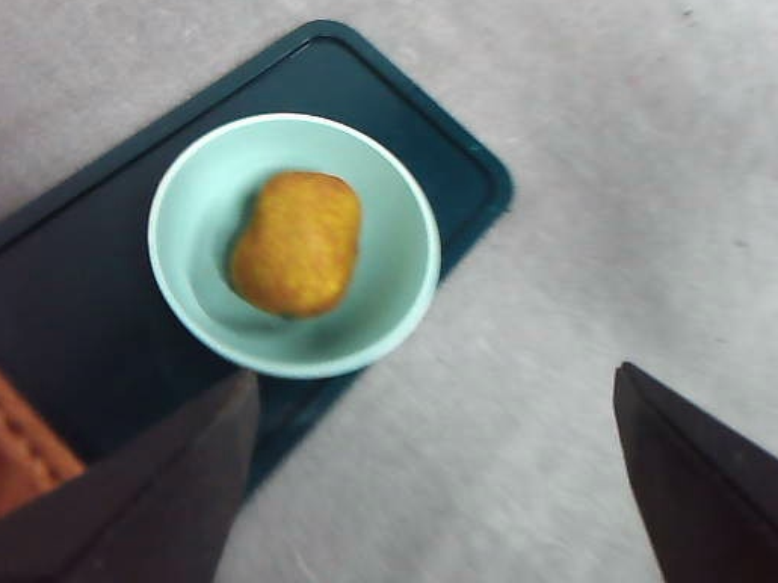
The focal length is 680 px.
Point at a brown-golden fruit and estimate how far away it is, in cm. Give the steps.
Position in the image: (296, 245)
Opposite edges: (274, 313), (325, 173)
Span in the image = sqrt((325 - 274)^2 + (313 - 173)^2) = 149 px
Actual span ≈ 7.1 cm
Distance = focal length * actual span / span in the image = 680 * 7.1 / 149 = 32.4 cm
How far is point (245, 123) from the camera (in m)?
0.312
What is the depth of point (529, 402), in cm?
35.9
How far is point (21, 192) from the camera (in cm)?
32.3
